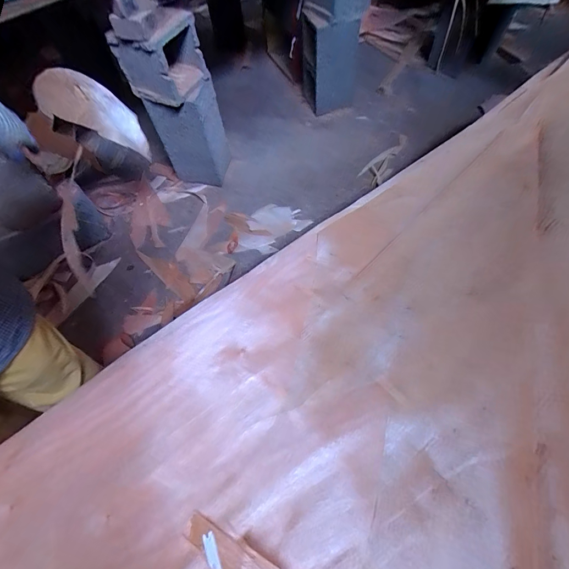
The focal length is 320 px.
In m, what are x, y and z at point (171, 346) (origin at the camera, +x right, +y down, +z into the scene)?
(-0.195, 0.106, 0.553)

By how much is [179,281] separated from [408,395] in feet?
3.02

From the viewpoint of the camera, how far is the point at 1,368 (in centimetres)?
51.2

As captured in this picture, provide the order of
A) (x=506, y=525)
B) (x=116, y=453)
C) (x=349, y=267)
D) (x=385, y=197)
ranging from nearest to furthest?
1. (x=506, y=525)
2. (x=116, y=453)
3. (x=349, y=267)
4. (x=385, y=197)

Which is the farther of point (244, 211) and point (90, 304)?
point (244, 211)

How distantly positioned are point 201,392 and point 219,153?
1.07 metres

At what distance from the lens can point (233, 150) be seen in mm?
1558

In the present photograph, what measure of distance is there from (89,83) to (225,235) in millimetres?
633

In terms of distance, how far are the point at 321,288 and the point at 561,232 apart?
0.48m

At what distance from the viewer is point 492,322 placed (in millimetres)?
528

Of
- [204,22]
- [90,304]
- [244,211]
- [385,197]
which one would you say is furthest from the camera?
[204,22]

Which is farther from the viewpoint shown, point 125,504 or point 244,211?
point 244,211

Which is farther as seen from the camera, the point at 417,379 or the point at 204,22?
the point at 204,22

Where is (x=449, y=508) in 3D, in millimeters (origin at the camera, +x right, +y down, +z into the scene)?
(212, 288, 414)

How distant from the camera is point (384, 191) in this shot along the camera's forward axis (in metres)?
0.71

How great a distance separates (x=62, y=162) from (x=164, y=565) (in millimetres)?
1501

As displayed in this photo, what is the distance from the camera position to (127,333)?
41.97 inches

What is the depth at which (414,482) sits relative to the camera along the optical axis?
43.0 cm

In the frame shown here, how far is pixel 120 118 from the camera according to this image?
86.7 centimetres

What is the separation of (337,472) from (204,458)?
189 mm

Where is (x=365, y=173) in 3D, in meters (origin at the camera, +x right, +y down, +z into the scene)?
(0.357, -0.487, 1.403)

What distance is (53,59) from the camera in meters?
1.48

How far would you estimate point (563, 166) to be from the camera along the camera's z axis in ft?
2.26
